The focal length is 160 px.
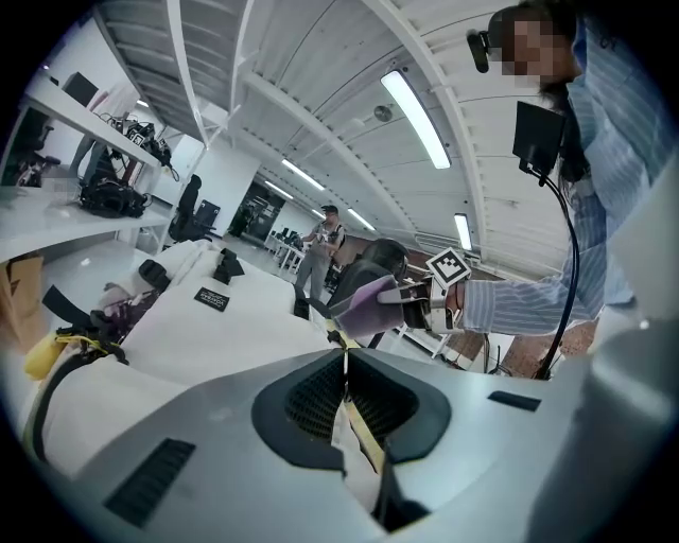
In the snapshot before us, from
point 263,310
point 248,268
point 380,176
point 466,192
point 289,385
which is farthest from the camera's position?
point 380,176

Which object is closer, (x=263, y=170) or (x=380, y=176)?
(x=380, y=176)

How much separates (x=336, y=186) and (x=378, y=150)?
199.1 centimetres

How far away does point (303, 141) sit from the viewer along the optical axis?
2717 mm

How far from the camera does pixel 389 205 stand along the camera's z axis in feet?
11.401

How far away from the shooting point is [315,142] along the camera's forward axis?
103.03 inches

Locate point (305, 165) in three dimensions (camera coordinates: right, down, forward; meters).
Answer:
(-0.981, -2.719, 3.659)

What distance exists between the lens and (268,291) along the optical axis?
29.6 cm

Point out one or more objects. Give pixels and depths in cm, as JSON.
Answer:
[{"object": "cloth", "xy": [367, 308], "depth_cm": 34.6}]

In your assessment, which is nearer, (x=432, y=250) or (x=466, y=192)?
(x=466, y=192)

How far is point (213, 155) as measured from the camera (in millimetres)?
3271

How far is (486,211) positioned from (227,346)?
133.44 inches

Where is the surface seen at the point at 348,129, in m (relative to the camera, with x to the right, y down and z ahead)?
(0.086, -2.221, 2.040)

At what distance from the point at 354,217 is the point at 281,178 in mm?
2596

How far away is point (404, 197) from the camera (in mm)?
3187

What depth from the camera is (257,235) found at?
4.564 meters

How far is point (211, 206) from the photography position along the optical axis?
3.718m

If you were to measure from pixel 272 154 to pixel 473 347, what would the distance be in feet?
22.180
